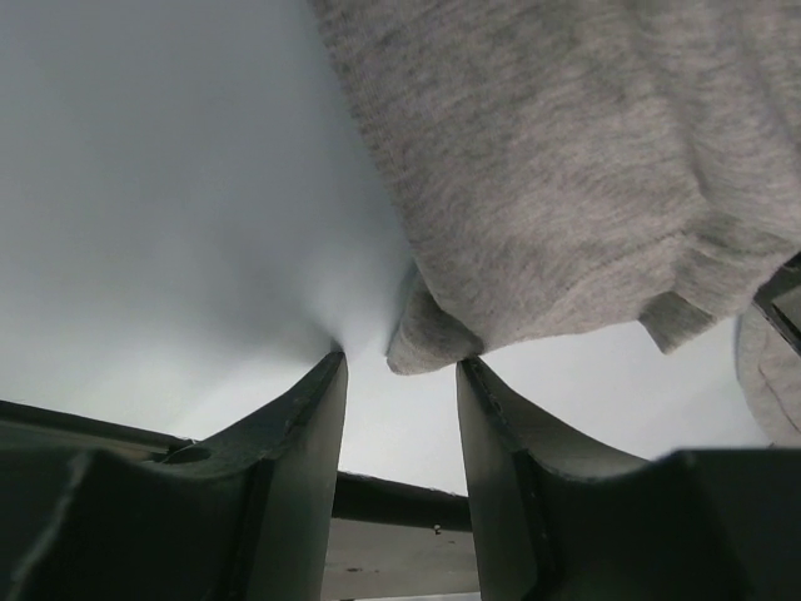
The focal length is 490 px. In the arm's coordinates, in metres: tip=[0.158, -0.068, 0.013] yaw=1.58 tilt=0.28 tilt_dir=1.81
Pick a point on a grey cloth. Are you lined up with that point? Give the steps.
Grey cloth: pixel (588, 159)
Going straight down, the gripper lands at: (390, 354)
Gap right in the image ≈ 0.048 m
Gap up in the image ≈ 0.063 m
Image right, in the arm's axes = (cos(yaw), sin(yaw)) = (cos(1.58), sin(1.58)) = (-0.009, 1.000)
Image up, in the arm's axes = (-sin(yaw), cos(yaw)) = (-1.000, -0.009)
Move = gap right * image right + gap up * image up = 0.048 * (-0.009, 1.000) + 0.063 * (-1.000, -0.009) = (-0.063, 0.047) m
New position = tip + move = (0.158, -0.068) + (-0.063, 0.047) = (0.095, -0.021) m
Length of the move = sqrt((-0.063)^2 + 0.047^2) = 0.079 m
Lined up (within 0.02 m)? 0.079 >= 0.02, so no
